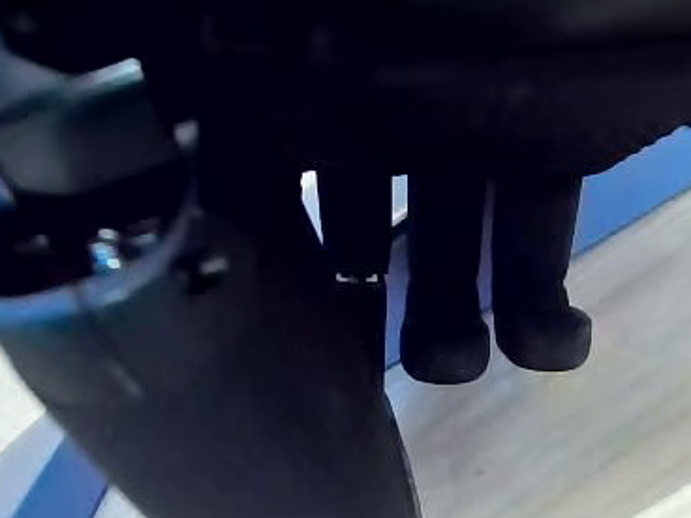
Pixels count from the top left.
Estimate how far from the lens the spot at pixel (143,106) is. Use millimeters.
Roughly 49 mm
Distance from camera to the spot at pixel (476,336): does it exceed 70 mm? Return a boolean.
True
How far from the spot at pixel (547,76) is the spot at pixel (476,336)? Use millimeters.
Roughly 75 mm
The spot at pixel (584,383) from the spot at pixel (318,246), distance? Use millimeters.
Roughly 91 mm
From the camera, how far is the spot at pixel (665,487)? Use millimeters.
Roughly 89 mm
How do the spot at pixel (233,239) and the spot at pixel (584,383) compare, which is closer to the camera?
The spot at pixel (233,239)
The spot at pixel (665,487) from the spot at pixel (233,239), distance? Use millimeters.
Roughly 84 mm
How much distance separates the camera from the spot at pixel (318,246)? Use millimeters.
Roughly 67 mm
